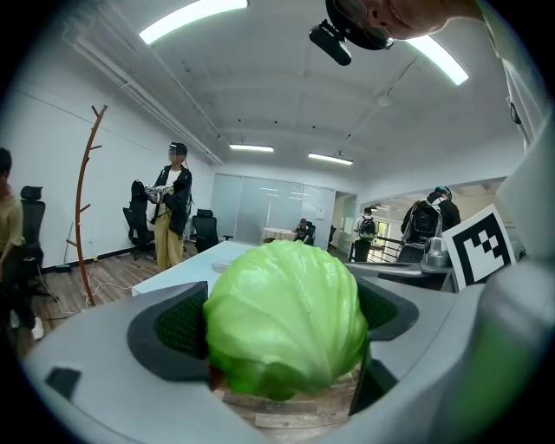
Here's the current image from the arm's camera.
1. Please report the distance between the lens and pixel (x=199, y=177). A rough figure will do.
357 cm.
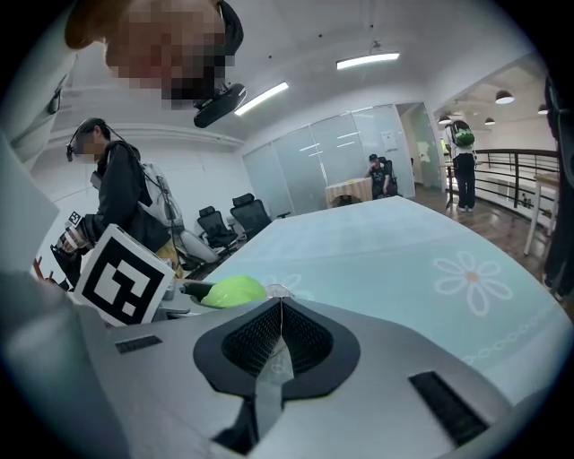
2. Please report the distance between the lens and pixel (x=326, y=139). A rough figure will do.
284 cm.
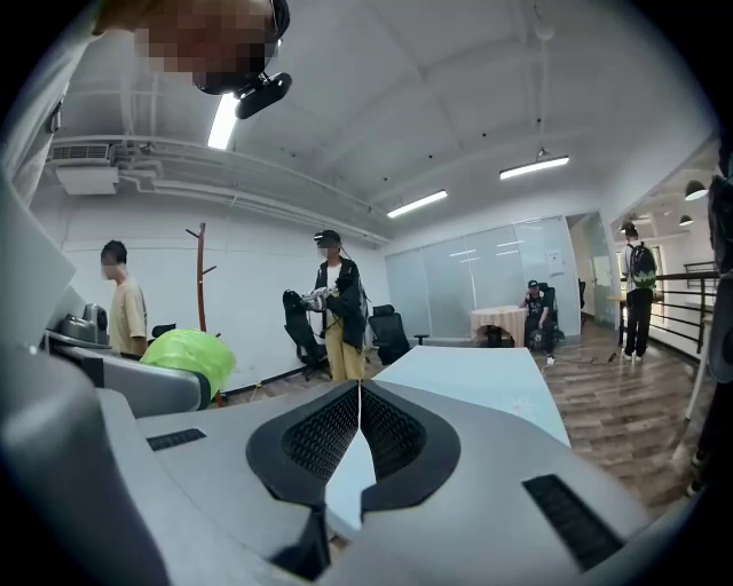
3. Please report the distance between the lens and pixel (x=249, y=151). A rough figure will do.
203 cm.
